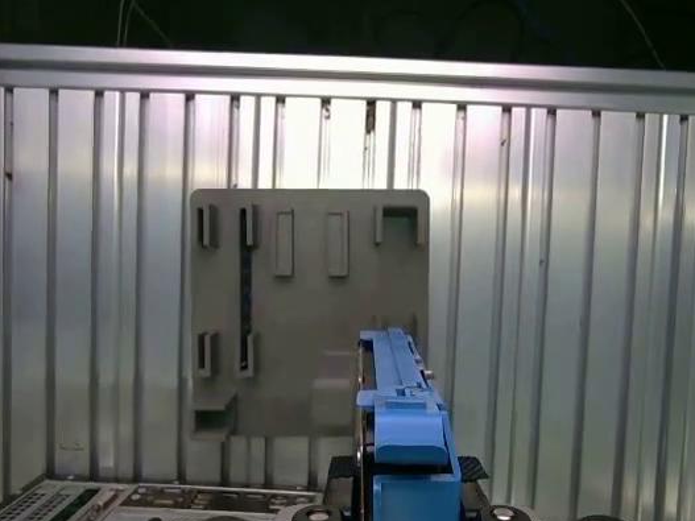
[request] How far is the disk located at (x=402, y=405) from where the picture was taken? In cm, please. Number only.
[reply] 14.0
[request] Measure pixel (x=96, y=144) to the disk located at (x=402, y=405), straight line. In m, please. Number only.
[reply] 0.435
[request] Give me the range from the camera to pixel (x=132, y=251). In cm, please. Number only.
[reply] 47.2
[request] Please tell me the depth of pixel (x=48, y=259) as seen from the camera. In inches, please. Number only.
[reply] 18.7
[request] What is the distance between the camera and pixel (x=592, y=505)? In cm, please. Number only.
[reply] 46.1
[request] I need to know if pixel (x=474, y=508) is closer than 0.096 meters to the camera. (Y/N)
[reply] N
